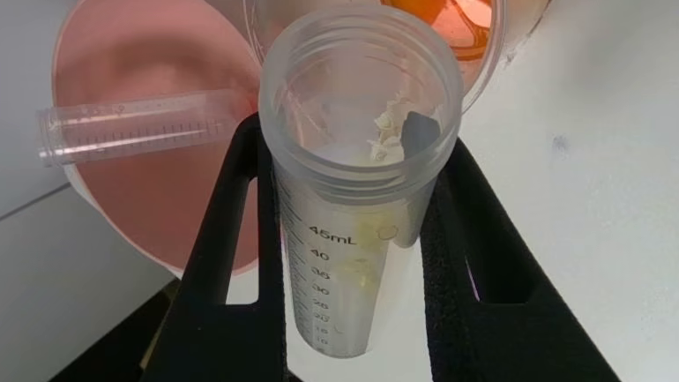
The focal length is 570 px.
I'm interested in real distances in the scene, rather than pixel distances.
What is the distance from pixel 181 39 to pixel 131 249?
1.405 ft

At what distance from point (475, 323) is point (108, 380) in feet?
3.539

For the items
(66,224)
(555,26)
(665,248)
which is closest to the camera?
(555,26)

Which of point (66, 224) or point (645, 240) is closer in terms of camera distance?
point (645, 240)

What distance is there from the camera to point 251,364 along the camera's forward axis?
0.237ft

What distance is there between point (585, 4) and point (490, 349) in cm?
19.8

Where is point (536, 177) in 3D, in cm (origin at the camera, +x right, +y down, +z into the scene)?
(9.0, -0.7, 27.0)

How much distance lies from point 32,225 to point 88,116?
0.226 m

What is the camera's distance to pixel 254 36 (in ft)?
0.588

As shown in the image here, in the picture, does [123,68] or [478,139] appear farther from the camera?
[123,68]

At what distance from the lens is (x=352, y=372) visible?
0.384 metres

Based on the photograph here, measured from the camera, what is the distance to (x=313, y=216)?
0.107m

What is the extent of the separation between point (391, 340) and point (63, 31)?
0.832 ft

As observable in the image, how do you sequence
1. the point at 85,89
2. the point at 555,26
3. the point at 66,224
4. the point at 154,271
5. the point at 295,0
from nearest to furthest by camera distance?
the point at 295,0 → the point at 555,26 → the point at 85,89 → the point at 66,224 → the point at 154,271

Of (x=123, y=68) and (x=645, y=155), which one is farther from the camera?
(x=123, y=68)

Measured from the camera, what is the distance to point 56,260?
1.733 ft

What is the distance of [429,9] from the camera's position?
9.92 inches

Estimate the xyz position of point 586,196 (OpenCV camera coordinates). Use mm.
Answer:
(110, 2, 263)

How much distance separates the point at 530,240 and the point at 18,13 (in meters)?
0.309

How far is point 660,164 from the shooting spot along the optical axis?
24.4cm

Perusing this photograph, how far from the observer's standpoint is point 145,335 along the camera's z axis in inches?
44.01

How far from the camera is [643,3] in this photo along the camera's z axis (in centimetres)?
22.1

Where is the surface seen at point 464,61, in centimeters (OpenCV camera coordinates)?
(5.5, -5.8, 25.5)
